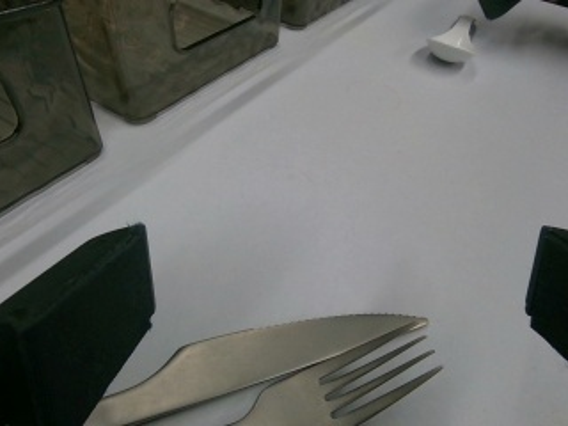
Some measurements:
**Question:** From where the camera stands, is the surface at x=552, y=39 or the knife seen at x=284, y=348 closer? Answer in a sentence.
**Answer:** The knife seen at x=284, y=348 sits closer.

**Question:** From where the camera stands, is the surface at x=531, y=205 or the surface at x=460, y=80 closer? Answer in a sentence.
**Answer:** The surface at x=531, y=205 sits closer.

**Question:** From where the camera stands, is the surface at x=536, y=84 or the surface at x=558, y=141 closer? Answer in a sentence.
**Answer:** The surface at x=558, y=141 sits closer.

